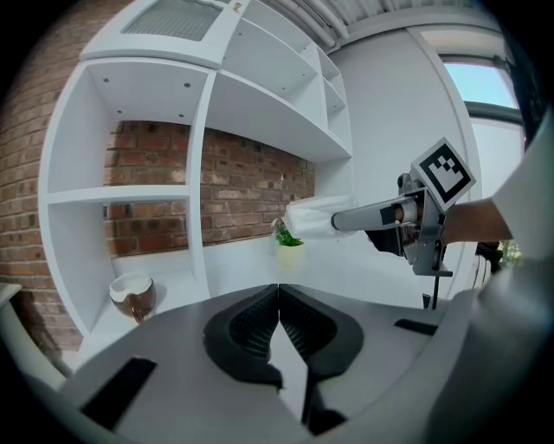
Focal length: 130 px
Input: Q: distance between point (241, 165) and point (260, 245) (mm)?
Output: 373 millimetres
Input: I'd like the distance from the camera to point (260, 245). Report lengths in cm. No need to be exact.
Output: 57 centimetres
